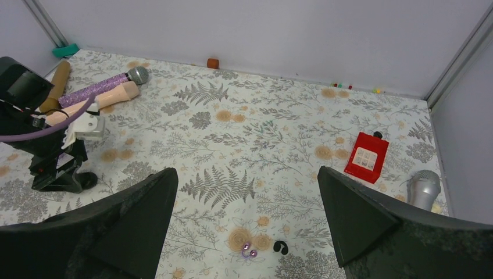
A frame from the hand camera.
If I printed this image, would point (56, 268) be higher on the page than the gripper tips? No.
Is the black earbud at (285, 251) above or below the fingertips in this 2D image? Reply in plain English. In the 2D image, the black earbud at (285, 251) is below the fingertips.
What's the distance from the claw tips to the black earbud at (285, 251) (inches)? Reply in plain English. 13.5 inches, roughly.
